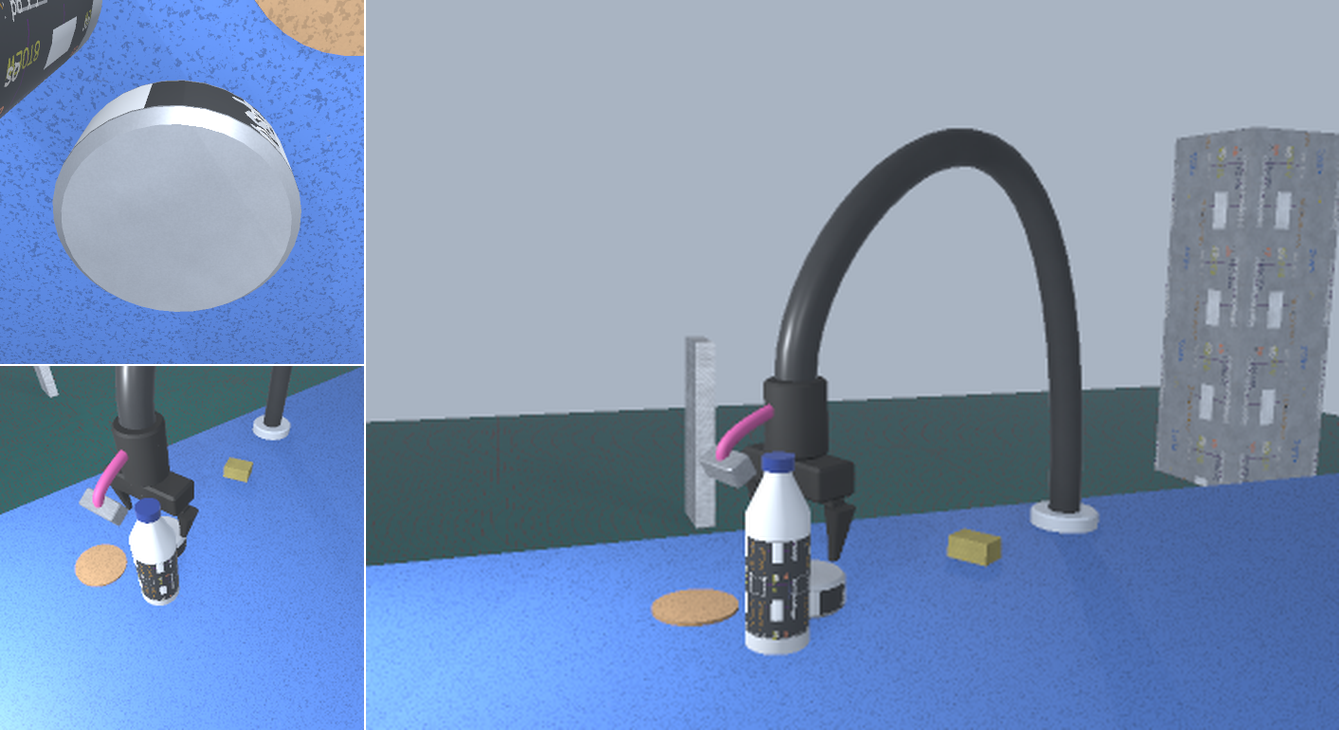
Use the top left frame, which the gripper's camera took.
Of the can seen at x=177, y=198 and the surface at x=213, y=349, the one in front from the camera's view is the can seen at x=177, y=198.
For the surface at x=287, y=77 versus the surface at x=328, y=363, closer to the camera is the surface at x=287, y=77.
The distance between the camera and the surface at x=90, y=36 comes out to 14.3 centimeters.
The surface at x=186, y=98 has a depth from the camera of 12.7 centimeters.
